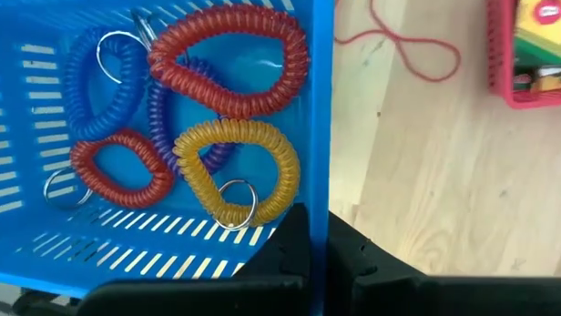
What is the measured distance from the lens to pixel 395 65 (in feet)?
0.880

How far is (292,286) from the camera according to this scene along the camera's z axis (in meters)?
0.035

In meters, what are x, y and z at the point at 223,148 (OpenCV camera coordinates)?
(-0.035, -0.006, 0.182)

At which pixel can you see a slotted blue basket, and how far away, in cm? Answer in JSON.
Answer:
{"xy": [169, 132], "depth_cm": 19.6}

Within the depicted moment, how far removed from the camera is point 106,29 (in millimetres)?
191

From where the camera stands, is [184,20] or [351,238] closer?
[351,238]

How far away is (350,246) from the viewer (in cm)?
7.1

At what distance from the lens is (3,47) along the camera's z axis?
0.603ft

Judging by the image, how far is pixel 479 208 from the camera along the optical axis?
27.1 cm

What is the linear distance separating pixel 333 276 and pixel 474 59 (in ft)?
0.872

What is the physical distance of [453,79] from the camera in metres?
0.260

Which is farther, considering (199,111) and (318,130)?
(199,111)

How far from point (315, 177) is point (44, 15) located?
211 millimetres

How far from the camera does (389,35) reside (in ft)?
0.872

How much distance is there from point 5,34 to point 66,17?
0.039 m

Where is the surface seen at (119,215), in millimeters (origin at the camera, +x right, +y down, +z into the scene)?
(-115, 41, 209)

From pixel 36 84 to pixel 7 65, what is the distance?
0.058ft

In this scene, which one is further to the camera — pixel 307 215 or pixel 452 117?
pixel 452 117
